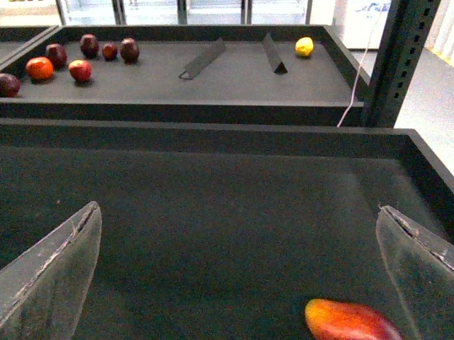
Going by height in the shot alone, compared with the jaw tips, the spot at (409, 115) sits higher.
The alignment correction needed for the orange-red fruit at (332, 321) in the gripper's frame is 15.0 centimetres to the right and 35.4 centimetres down.
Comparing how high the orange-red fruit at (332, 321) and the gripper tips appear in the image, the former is lower.
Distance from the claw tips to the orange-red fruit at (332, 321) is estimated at 42.7 centimetres.
